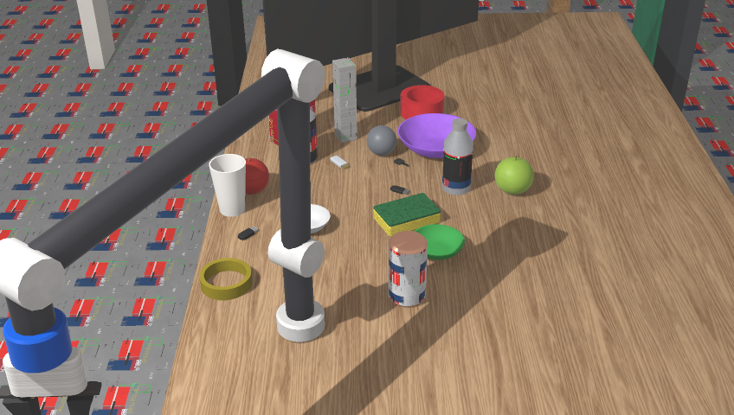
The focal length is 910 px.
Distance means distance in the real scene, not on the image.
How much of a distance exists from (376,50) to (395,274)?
810mm

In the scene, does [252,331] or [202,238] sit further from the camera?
[202,238]

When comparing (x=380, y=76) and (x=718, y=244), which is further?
(x=380, y=76)

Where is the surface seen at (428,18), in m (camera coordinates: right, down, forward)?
(0.152, -0.472, 2.264)

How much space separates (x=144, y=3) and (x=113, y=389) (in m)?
2.635

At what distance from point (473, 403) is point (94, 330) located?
137.7 cm

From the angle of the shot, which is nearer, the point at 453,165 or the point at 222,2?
the point at 453,165

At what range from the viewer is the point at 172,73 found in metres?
3.759

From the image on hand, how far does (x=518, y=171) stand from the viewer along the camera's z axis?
1832 millimetres

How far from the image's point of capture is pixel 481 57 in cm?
243.6

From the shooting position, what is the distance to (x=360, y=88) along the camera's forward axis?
7.434 feet

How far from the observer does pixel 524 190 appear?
185.4 cm

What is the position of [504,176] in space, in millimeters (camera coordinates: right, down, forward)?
(278, -62, 1840)

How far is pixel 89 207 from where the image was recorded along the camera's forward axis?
105.6cm

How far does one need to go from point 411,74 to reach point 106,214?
1382 millimetres

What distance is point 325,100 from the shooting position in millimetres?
2234

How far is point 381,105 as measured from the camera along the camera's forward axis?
2.198 meters
